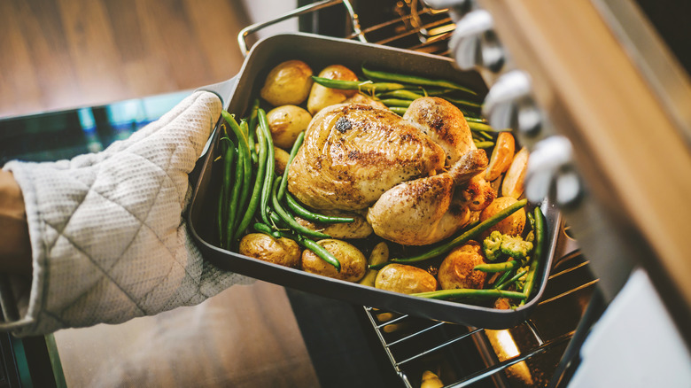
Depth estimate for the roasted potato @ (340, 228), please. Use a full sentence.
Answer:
Judging by eye, the roasted potato @ (340, 228) is 47.8 cm from the camera.
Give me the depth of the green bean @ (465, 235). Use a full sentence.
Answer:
The range from the camera to the green bean @ (465, 235) is 47.1 cm.
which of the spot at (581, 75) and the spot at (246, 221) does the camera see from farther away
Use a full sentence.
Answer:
Of the two, the spot at (581, 75) and the spot at (246, 221), the farther is the spot at (246, 221).
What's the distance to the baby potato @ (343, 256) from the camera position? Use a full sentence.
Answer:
The baby potato @ (343, 256) lies at roughly 46.0 cm from the camera.
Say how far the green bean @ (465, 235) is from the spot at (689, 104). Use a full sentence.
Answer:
The spot at (689, 104) lies at a distance from the green bean @ (465, 235) of about 24.9 cm.
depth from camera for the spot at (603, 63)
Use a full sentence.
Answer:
From the viewpoint of this photo, the spot at (603, 63) is 24.4 cm away.
